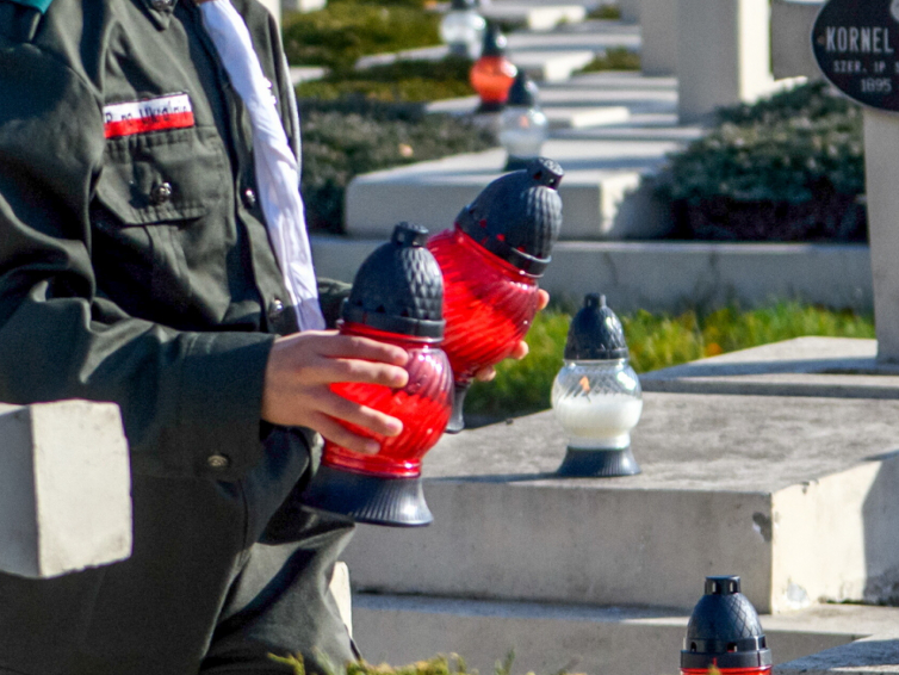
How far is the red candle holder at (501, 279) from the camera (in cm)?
403.9
